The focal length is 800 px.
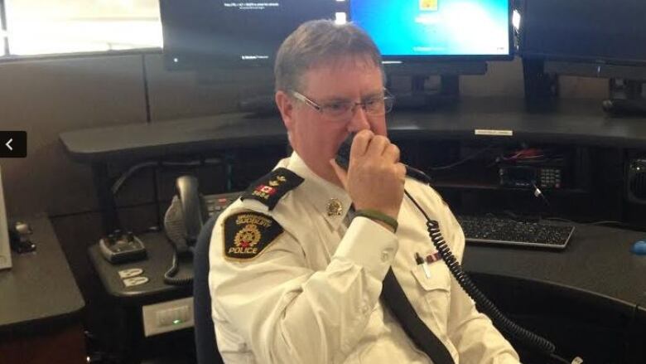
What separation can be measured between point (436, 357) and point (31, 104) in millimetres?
1404

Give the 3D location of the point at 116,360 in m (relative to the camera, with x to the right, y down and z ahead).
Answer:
(-0.53, 0.46, 2.07)

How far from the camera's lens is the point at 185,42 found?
2238 millimetres

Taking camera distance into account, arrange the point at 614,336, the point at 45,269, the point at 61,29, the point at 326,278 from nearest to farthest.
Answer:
the point at 326,278 < the point at 45,269 < the point at 614,336 < the point at 61,29

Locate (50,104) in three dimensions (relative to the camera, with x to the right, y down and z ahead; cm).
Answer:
(-75, -21, 221)

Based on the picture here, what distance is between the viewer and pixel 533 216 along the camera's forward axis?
6.75ft

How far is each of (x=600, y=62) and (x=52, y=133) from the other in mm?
1500

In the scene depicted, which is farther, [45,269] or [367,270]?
[45,269]

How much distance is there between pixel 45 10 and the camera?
425 centimetres

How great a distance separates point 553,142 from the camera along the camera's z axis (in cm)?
190

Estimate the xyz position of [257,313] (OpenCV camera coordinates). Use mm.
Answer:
(-92, 186, 1137)

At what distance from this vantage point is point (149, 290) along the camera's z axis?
1.77 metres

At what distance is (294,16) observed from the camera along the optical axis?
90.7 inches

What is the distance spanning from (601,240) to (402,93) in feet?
2.75

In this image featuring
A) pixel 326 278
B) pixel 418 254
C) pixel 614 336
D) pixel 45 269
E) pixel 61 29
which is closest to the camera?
pixel 326 278

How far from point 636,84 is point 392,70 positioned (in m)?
0.68

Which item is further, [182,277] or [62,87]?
[62,87]

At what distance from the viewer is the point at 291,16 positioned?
2.30m

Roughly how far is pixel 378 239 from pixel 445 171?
1.13 metres

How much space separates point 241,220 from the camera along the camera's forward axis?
4.07ft

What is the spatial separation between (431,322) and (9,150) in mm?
1390

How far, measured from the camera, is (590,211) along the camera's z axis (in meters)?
2.12
